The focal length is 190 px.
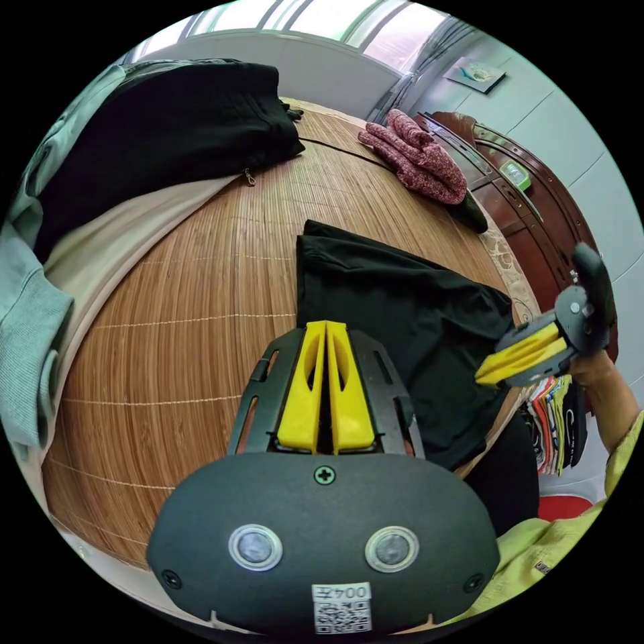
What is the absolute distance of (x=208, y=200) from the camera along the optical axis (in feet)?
0.637

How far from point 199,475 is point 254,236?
22.4 cm

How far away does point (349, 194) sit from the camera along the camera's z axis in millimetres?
305

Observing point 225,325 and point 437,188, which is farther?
point 437,188

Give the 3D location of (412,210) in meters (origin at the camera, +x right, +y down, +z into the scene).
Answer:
(0.220, -0.294, 0.394)

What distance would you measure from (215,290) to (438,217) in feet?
2.049

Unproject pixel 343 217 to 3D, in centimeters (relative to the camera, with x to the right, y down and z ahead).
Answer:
(2.8, -17.2, 27.0)

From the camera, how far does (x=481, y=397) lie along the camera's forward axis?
0.237 meters

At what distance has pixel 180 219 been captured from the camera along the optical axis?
0.535 ft

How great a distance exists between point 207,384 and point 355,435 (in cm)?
12.6

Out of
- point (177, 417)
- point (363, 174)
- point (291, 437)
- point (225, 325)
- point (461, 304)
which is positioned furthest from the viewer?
point (363, 174)

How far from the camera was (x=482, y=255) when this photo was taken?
54.9cm

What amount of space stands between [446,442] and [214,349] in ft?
0.931

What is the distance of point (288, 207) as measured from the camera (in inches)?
9.31

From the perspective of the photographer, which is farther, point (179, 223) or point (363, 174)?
point (363, 174)

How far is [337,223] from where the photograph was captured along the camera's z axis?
0.848ft

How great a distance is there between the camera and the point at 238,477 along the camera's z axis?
0.138 ft

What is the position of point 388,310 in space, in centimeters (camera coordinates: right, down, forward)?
(7.6, -2.0, 22.3)

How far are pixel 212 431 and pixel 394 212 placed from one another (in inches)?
18.21

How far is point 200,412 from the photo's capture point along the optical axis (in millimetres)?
120

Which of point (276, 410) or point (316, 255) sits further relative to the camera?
point (316, 255)

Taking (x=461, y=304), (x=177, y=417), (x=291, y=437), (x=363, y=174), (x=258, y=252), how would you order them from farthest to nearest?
(x=363, y=174), (x=461, y=304), (x=258, y=252), (x=177, y=417), (x=291, y=437)
